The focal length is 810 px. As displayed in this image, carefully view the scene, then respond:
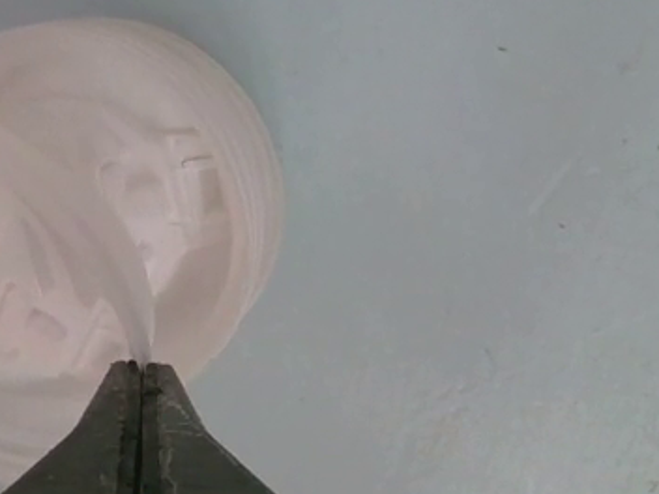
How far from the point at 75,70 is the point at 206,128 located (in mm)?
35

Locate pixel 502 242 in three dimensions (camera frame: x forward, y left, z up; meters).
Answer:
(0.205, -0.039, 0.001)

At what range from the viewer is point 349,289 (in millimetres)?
214

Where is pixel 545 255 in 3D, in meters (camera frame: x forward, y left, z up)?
(0.204, -0.049, -0.002)

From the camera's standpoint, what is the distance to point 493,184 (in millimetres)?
201

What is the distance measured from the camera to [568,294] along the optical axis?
20.6cm

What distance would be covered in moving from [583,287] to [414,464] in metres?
0.06

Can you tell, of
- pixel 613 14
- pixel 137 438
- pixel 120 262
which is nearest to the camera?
pixel 137 438

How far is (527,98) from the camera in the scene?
0.639 ft

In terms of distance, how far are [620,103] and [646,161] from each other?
1.4 cm

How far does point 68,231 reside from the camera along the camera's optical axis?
6.38 inches

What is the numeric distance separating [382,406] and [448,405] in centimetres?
1.7

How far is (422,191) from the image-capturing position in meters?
0.20

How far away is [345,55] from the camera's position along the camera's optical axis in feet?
0.65

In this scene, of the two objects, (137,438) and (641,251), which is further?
(641,251)

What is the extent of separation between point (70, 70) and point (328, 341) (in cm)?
9.7

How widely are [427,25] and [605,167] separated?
50mm

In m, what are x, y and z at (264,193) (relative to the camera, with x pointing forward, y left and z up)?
(0.203, 0.017, 0.013)

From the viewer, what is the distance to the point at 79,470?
8.7 centimetres

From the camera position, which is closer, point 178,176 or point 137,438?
point 137,438

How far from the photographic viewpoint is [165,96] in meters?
0.19

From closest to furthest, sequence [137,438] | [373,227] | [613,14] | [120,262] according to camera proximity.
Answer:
[137,438], [120,262], [613,14], [373,227]

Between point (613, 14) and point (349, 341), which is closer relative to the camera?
point (613, 14)
